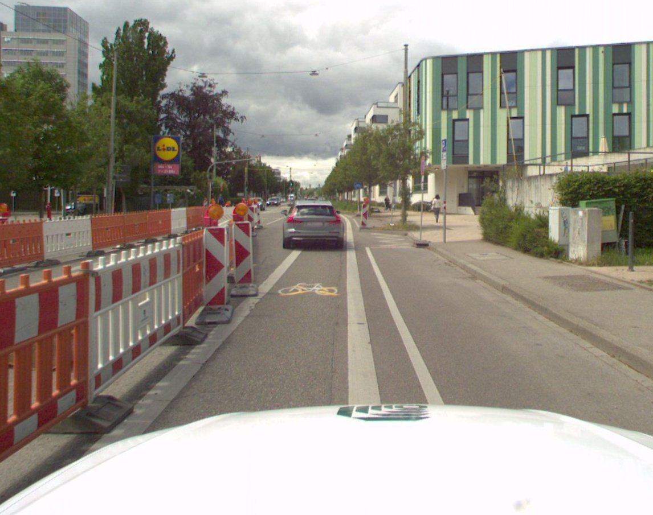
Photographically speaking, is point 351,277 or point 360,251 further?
point 360,251

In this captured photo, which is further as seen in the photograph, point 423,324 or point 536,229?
point 536,229

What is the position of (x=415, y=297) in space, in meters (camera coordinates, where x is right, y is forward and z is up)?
(1.42, 8.63, -0.61)

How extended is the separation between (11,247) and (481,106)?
32.1 meters

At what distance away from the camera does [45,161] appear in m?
27.6

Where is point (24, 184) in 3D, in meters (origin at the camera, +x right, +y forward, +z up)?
(-12.40, 24.00, 3.12)

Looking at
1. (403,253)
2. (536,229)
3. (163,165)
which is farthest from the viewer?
(163,165)

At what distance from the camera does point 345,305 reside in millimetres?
8275

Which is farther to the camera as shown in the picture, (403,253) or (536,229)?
(403,253)

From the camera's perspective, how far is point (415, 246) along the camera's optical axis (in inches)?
702

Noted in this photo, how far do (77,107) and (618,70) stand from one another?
1379 inches

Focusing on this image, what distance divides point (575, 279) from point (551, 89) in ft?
99.7

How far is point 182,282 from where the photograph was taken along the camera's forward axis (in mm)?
6167

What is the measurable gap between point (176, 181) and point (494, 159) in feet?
122

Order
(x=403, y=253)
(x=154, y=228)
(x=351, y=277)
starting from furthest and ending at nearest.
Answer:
(x=154, y=228), (x=403, y=253), (x=351, y=277)

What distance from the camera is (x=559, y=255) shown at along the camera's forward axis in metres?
12.2

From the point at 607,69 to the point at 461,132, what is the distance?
11031 millimetres

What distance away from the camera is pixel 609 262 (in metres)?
10.8

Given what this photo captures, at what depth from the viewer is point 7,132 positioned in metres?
22.9

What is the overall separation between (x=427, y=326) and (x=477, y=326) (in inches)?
23.7

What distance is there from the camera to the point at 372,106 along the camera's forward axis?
73.7m

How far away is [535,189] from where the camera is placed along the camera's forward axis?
49.2 feet

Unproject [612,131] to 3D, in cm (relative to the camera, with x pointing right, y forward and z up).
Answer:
(1889, 3398, 808)
